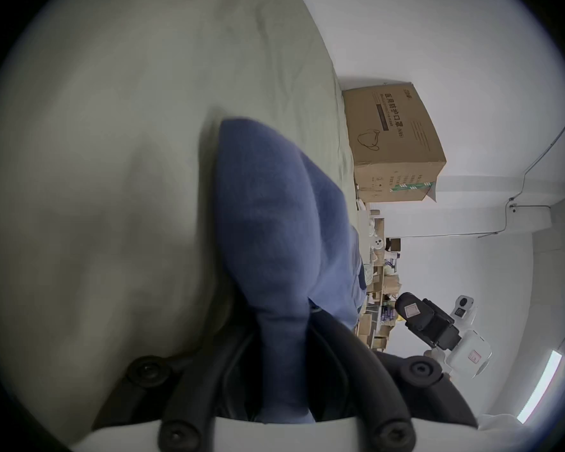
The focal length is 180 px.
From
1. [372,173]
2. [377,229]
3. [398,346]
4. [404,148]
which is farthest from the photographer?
[398,346]

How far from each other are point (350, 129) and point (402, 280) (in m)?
2.79

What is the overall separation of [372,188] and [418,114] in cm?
53.1

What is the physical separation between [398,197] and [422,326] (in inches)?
43.40

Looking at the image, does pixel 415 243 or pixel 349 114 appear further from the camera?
pixel 415 243

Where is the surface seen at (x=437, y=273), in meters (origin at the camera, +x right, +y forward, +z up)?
(2.695, 2.336, -0.843)

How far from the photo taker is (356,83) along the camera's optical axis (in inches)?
33.20

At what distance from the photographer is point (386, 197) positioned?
1076mm

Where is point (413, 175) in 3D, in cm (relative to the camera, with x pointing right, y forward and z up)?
(69.0, 77.5, 26.3)

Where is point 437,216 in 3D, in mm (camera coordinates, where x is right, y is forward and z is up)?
(2731, 2454, 159)

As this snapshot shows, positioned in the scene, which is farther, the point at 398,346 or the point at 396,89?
the point at 398,346

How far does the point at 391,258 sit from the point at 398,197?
1723 mm

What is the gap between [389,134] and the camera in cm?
74.3

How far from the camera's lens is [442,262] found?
231.7 cm

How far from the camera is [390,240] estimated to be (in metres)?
2.51

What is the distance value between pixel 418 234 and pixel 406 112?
2.63 meters

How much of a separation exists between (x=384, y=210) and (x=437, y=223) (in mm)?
1088

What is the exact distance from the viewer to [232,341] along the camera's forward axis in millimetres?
63

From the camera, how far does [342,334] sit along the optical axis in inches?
2.59

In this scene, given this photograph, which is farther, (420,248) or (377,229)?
(420,248)

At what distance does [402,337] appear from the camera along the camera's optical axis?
239.3 cm

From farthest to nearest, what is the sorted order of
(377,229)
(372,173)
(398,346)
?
(398,346), (377,229), (372,173)

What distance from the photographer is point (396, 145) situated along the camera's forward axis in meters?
0.72
